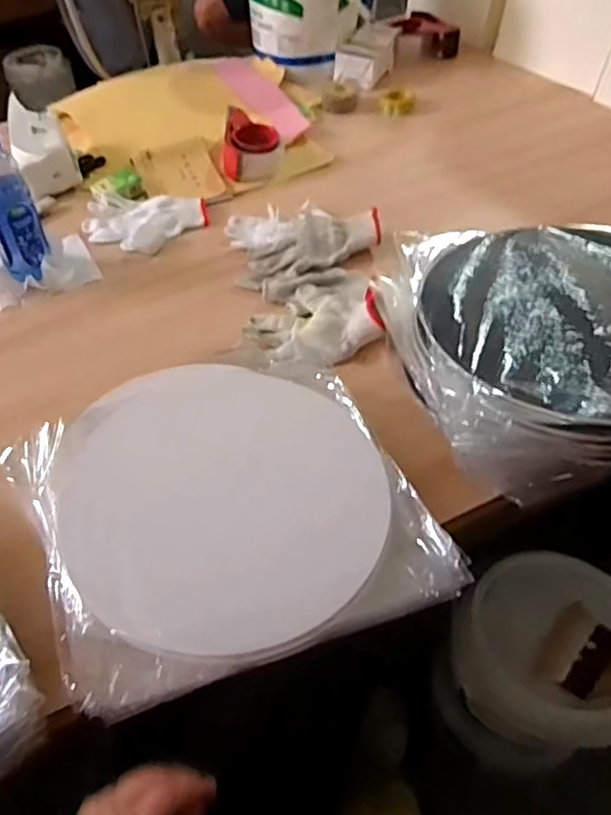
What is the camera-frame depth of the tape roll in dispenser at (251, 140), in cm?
102.5
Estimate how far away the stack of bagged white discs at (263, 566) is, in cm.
58.0
